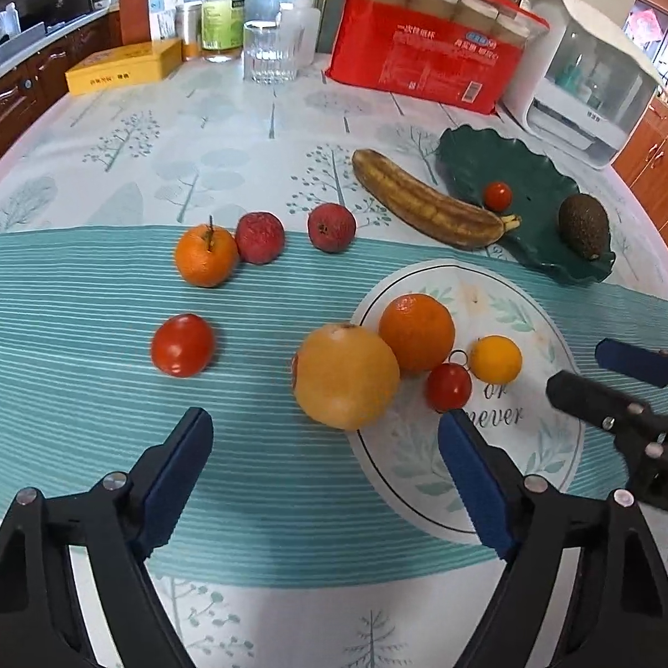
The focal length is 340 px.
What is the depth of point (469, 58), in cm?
34.4
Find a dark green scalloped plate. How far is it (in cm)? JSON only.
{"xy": [472, 158], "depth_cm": 32.8}
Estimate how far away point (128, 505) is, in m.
0.064
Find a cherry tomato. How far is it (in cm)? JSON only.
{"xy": [183, 346], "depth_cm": 16.4}
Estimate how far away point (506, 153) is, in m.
0.352
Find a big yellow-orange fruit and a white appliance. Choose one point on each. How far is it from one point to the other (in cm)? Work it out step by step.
Big yellow-orange fruit: at (346, 373), depth: about 14.8 cm
White appliance: at (567, 98), depth: about 35.2 cm
Difference across the image: about 54.8 cm
Depth difference = 35.2 - 14.8 = 20.4 cm
Distance = sqrt(difference across the image^2 + depth difference^2) = sqrt(54.8^2 + 20.4^2) = 58.5 cm
